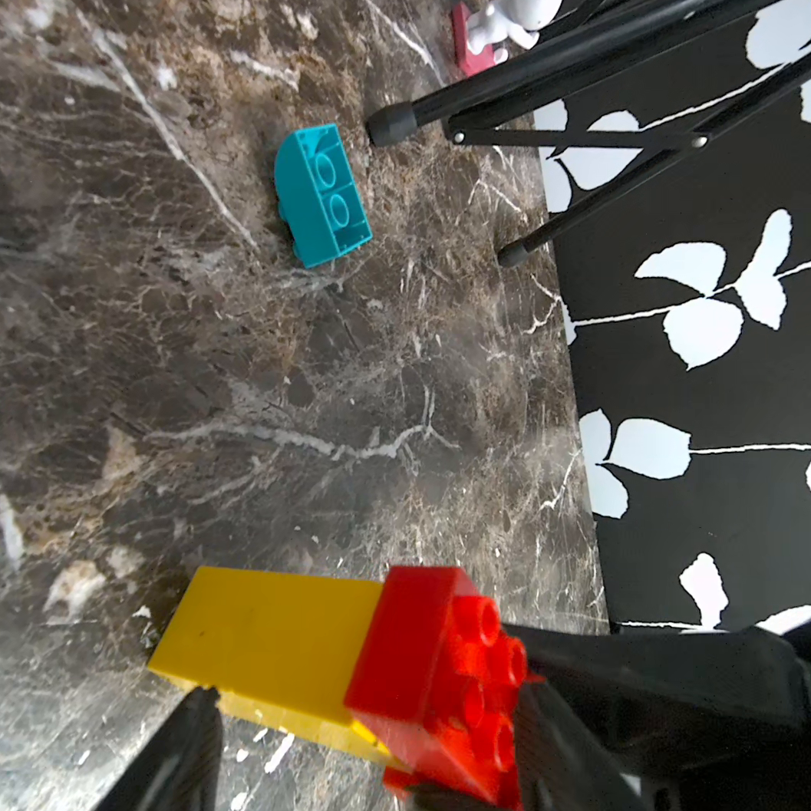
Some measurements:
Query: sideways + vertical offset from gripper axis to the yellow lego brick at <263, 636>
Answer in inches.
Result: Move 1.0 in to the left and 0.8 in down.
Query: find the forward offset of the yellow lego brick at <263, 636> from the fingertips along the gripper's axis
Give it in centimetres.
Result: Around 3.3 cm forward.
